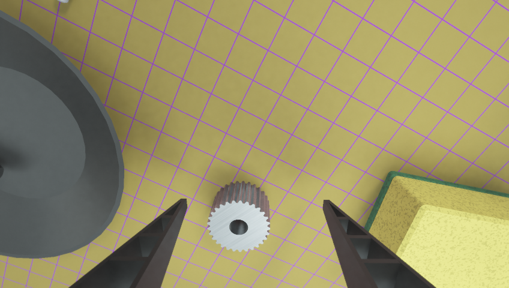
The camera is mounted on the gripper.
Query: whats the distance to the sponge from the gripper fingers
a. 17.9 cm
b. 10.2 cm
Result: b
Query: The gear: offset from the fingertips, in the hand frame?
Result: Left 0.9 cm, down 0.3 cm, forward 0.0 cm.
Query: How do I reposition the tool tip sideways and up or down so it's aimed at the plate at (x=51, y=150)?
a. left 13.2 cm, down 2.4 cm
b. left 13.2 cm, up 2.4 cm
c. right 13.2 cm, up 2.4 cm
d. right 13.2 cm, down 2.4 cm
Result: b
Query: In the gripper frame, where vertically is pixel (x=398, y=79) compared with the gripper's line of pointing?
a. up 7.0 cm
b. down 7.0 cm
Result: a
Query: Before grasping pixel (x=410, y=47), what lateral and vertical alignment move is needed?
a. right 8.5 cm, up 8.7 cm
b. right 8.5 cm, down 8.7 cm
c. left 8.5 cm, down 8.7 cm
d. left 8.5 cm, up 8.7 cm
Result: a
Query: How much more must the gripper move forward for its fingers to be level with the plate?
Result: 2.3 cm.
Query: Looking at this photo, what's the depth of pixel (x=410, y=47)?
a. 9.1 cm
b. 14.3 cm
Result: b
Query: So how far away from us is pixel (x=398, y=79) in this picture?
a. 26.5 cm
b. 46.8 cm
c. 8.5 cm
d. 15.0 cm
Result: d
